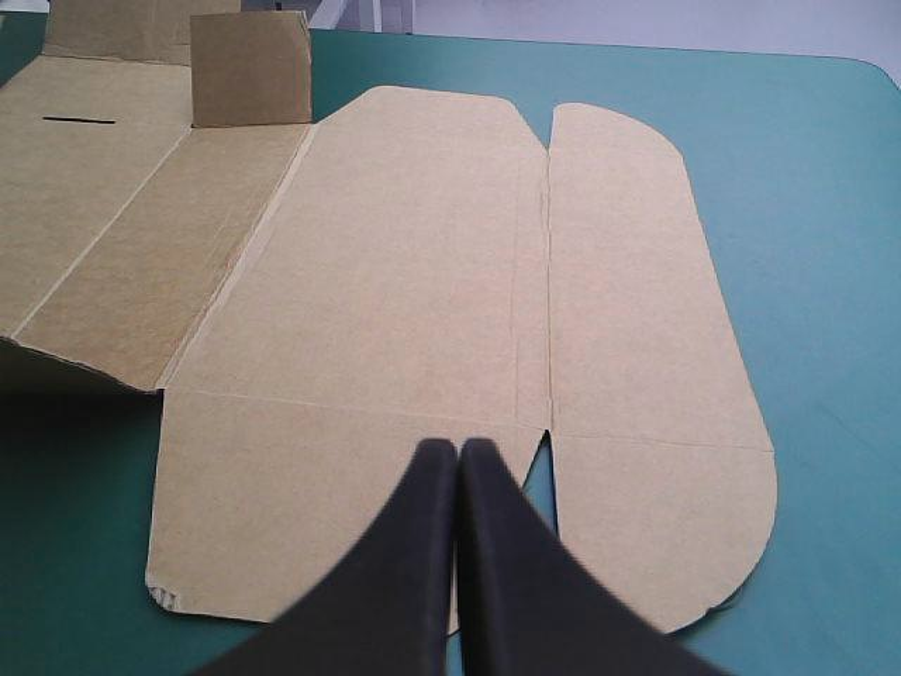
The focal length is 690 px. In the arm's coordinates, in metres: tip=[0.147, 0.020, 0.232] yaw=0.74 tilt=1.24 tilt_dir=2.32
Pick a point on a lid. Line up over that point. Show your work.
Lid: pixel (424, 282)
Going straight down, the gripper lands: below the image
Offset right in the image ≈ -0.019 m
Offset up in the image ≈ 0.255 m
Image right, in the arm's axes = (cos(yaw), sin(yaw)) = (cos(0.74), sin(0.74)) = (0.738, 0.674)
Image up, in the arm's axes = (-sin(yaw), cos(yaw)) = (-0.674, 0.738)
Move = offset right × image right + offset up × image up = -0.019 × (0.738, 0.674) + 0.255 × (-0.674, 0.738) = (-0.186, 0.175) m
Goal = tip + move = (0.147, 0.020) + (-0.186, 0.175) = (-0.039, 0.195) m
Distance to move = √((-0.186)² + 0.175²) = 0.255 m
Lined up before moving (within 0.02 m)? 0.255 ≥ 0.02, so no
